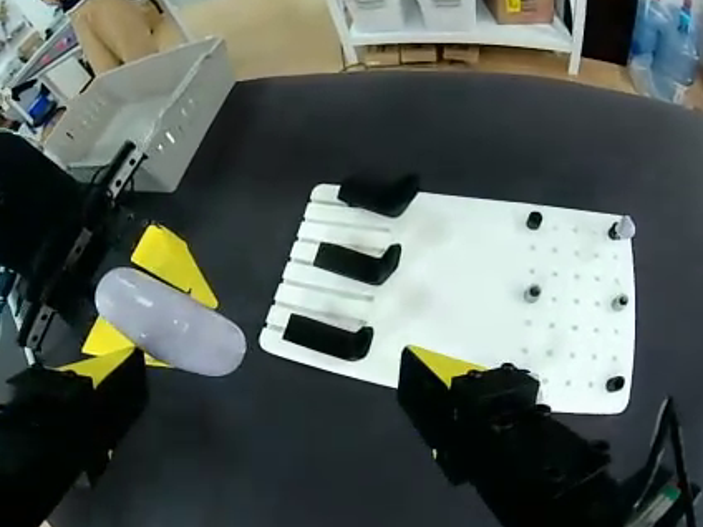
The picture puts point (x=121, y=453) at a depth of 25 cm.
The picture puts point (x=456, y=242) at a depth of 27 cm.
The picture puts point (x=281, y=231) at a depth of 32 cm.
